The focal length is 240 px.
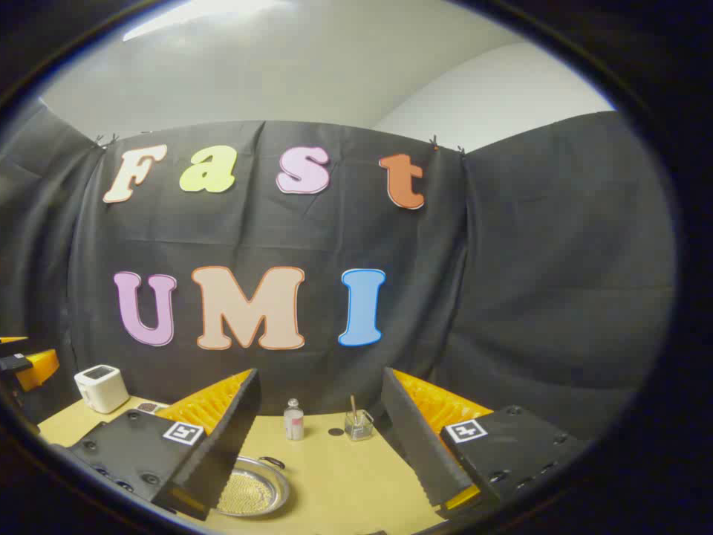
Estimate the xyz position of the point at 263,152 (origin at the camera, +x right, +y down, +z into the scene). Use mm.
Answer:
(-336, -502, 757)

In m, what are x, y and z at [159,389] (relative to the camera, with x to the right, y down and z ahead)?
(-0.730, 0.536, 0.550)

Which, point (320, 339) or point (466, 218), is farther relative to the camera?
point (466, 218)

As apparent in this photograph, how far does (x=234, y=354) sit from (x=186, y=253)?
0.429m

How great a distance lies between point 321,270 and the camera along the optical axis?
2.658ft

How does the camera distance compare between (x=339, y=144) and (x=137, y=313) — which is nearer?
(x=137, y=313)

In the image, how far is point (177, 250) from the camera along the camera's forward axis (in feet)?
2.060

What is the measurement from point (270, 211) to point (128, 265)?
0.597 meters

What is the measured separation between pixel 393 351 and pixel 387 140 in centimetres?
102.4

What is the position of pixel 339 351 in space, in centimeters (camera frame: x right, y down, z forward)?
(-5.7, 35.3, 82.6)

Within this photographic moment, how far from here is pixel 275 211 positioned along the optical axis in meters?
0.763

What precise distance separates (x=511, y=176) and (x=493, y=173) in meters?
0.101

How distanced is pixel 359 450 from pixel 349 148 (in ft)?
4.189

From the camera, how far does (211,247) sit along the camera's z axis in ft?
2.204

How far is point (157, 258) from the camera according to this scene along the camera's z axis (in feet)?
1.969

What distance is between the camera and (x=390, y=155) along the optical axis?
3.033 feet

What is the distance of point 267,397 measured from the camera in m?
0.710

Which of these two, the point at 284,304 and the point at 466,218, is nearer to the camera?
the point at 284,304

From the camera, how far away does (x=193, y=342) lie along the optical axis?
632mm

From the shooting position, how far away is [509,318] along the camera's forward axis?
72.0cm

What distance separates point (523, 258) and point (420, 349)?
60.1cm
